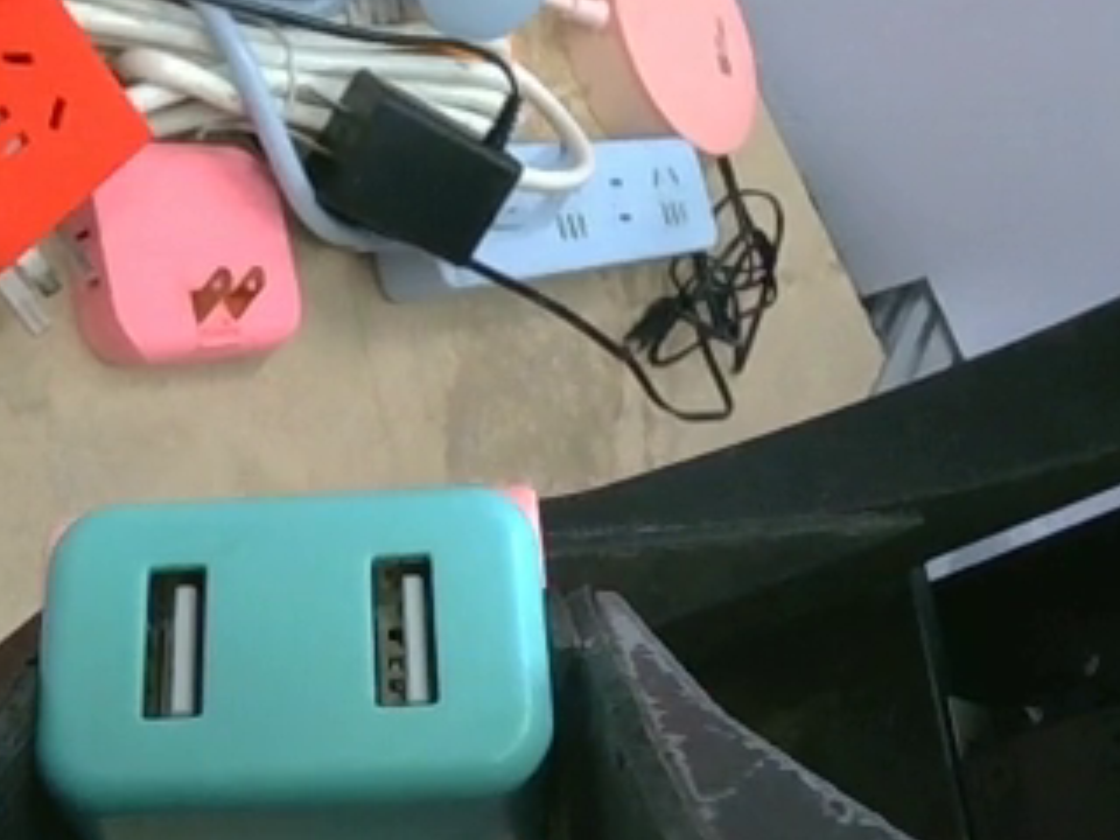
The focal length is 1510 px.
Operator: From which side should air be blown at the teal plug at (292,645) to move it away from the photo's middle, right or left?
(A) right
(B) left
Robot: A
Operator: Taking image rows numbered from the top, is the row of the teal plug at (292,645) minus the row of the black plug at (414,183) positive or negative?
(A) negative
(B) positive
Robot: B
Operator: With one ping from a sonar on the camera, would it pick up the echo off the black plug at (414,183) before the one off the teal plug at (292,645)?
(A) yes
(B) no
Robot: B
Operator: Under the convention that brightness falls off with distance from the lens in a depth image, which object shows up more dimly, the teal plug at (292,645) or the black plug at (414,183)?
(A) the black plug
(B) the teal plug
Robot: A
